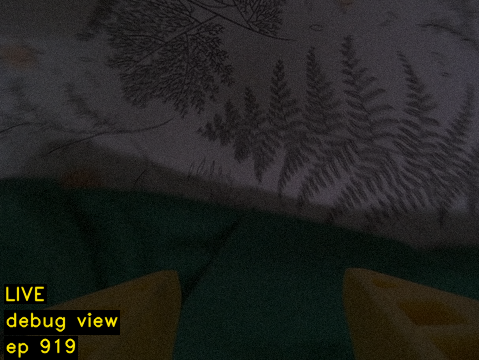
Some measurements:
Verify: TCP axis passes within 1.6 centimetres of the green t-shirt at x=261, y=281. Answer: No.
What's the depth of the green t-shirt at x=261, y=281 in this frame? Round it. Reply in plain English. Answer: Close to 14 centimetres.
